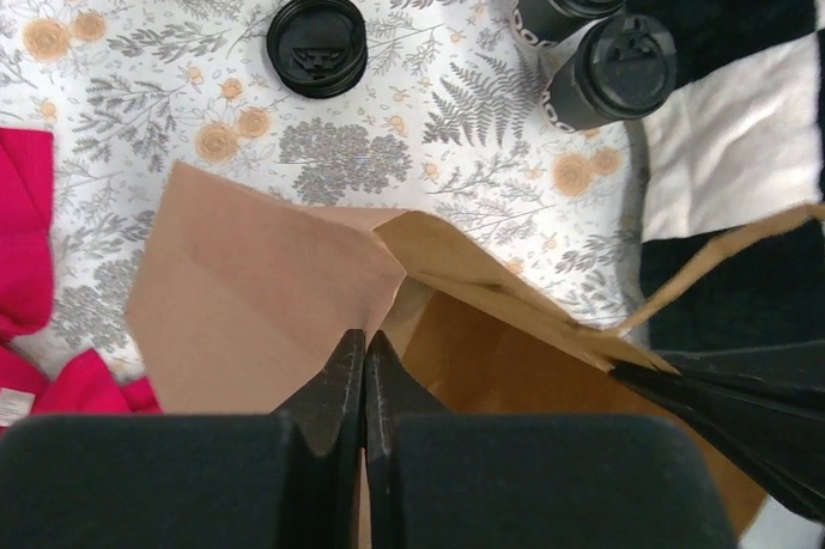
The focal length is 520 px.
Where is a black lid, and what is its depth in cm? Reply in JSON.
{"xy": [319, 29], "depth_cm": 48.3}
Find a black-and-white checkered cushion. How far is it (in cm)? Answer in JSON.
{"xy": [763, 133], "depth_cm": 43.0}
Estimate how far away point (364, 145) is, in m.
0.52
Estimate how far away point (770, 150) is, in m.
0.43
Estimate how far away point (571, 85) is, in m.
0.45
